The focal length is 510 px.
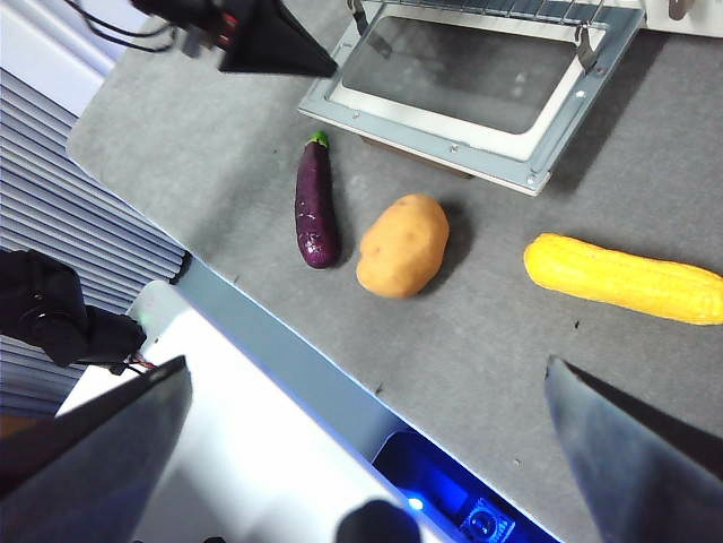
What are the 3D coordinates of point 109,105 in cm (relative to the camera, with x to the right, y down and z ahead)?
(-42.2, -26.5, 82.6)

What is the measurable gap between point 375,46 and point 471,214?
255mm

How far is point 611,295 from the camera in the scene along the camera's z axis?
331 millimetres

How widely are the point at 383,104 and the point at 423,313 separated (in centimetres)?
20.8

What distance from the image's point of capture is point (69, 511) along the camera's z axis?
0.276ft

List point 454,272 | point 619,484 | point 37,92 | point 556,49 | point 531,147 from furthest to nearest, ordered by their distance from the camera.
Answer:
point 37,92 > point 556,49 > point 454,272 > point 531,147 > point 619,484

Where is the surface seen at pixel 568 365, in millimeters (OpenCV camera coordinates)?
(48, 23, 125)

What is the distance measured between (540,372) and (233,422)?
0.28 m

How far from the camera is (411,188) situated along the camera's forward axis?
0.48m

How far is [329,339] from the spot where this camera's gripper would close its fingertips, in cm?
33.2

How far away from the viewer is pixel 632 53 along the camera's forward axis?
0.42m

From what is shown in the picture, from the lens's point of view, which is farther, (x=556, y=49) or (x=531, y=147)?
(x=556, y=49)

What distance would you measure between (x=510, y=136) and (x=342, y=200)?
0.589 feet

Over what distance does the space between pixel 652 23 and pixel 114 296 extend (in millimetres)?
1626

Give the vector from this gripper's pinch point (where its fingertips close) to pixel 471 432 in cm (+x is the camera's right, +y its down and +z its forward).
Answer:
(7.4, 9.3, 23.8)

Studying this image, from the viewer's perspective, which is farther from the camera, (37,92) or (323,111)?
(37,92)

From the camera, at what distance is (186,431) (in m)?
0.50

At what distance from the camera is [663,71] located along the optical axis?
39.9cm

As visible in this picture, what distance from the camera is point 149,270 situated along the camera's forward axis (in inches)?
65.33

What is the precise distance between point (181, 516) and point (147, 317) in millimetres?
225

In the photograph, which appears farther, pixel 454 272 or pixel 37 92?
pixel 37 92

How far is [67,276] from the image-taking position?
484 mm

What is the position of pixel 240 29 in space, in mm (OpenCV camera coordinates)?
(-90, -165, 353)

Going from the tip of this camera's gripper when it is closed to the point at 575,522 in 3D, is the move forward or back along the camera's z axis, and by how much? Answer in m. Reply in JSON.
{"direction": "forward", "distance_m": 0.188}

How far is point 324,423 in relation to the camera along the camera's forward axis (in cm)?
44.6

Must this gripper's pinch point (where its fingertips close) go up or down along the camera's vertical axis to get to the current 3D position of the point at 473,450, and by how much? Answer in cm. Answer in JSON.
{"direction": "down", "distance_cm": 10.4}

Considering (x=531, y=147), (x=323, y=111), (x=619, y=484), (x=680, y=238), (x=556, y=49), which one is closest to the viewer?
(x=619, y=484)
